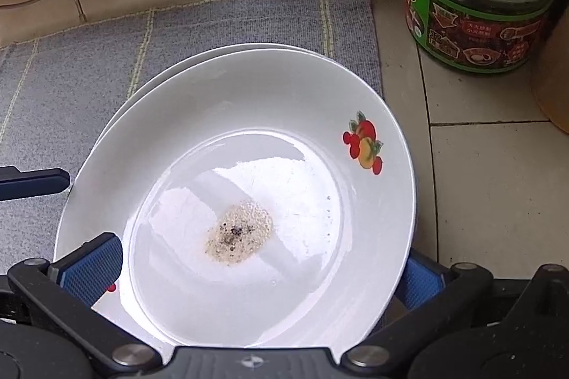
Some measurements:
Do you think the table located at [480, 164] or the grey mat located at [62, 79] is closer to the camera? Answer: table
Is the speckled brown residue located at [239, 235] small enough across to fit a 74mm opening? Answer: yes
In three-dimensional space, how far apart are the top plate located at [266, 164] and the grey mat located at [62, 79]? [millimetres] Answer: 235
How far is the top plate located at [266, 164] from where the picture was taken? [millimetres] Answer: 181
